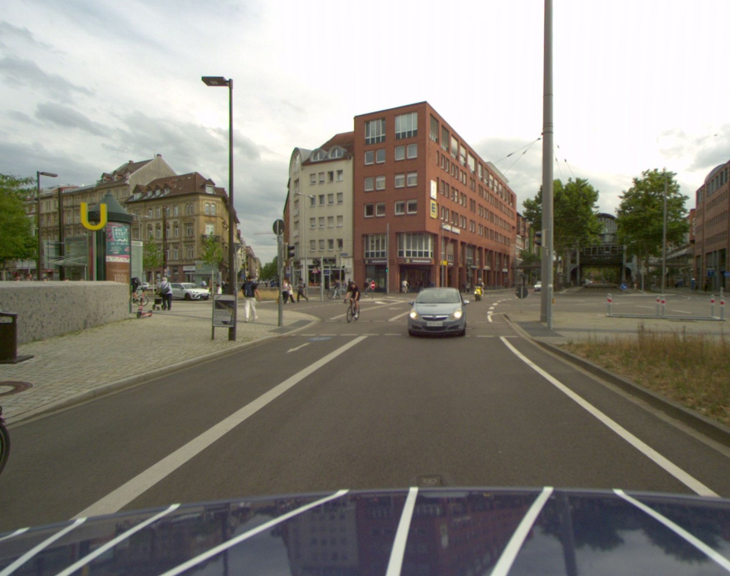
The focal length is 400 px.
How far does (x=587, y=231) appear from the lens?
162 feet

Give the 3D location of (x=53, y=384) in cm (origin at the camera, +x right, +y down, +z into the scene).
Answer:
(-492, 155, 711)

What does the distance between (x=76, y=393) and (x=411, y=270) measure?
154 ft

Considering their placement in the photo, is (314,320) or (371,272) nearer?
(314,320)

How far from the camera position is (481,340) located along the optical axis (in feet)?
32.7

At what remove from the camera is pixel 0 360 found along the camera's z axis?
7793 millimetres

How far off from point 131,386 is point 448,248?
4832cm

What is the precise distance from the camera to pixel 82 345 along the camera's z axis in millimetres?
10559

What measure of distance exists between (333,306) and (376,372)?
61.0 feet

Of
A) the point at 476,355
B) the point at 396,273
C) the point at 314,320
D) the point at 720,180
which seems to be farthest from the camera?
the point at 720,180

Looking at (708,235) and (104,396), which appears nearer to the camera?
(104,396)

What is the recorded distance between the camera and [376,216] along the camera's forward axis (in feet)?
161

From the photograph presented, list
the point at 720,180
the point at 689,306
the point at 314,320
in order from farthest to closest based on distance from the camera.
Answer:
the point at 720,180 → the point at 689,306 → the point at 314,320

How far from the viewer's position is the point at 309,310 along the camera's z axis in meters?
23.8

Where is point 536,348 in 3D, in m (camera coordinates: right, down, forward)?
(3.95, 1.36, 8.63)

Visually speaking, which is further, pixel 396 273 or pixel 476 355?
pixel 396 273

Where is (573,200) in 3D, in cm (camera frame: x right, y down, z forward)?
(2684, -1119, 4786)

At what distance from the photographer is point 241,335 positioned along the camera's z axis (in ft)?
43.3

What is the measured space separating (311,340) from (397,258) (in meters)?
36.1

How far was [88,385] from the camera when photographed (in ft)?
23.5

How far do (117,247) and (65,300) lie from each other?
296 inches

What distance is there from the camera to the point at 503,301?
2467 centimetres

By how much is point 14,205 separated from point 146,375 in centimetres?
2026
